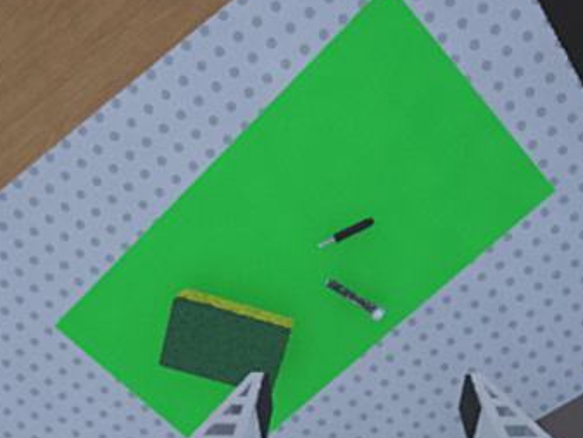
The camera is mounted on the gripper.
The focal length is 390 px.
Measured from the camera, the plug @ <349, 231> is 37 cm away.
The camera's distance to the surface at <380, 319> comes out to 38 cm.
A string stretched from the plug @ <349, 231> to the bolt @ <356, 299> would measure 7 cm.
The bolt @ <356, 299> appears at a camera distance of 37 cm.
